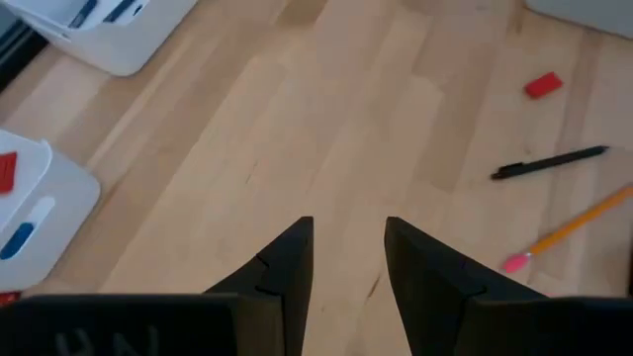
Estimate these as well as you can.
**Does the end effector need a leftward or rightward shift to align with the red eraser at pixel (7, 158)?**
left

**Does the TCP fall short of the red eraser at pixel (7, 158) after 10 cm along its heading? Reply YES or NO.**
YES

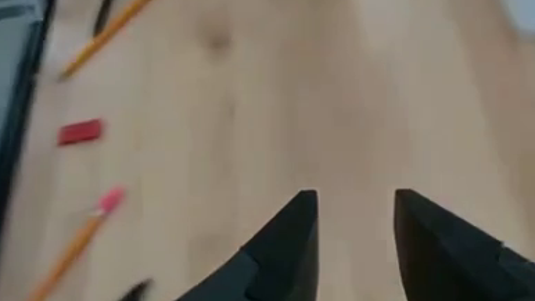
**Does the end effector need a leftward or rightward shift to align with the small red eraser at pixel (81, 132)?**
left

**Does the TCP fall short of the small red eraser at pixel (81, 132) after 60 cm along its heading? Reply YES or NO.**
NO

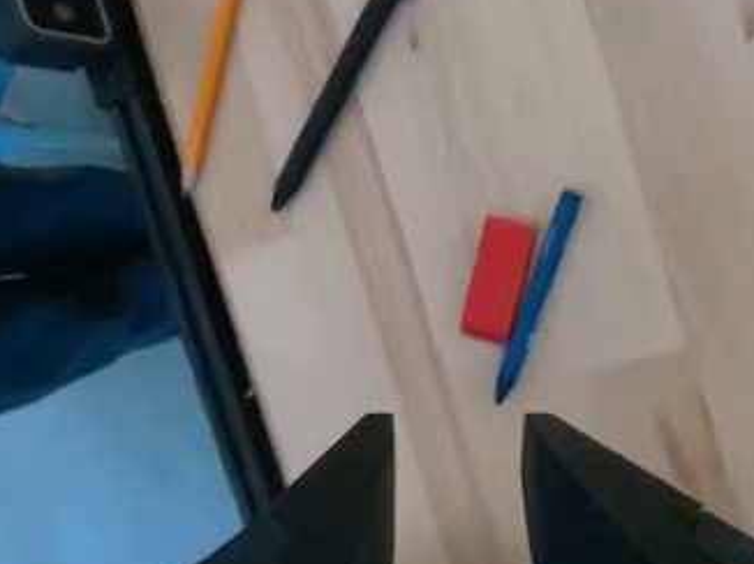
**Does the end effector need a leftward or rightward shift to align with the small red eraser at pixel (505, 250)?**
right

**Does the TCP fall short of the small red eraser at pixel (505, 250) after 23 cm along its heading? Reply YES or NO.**
NO

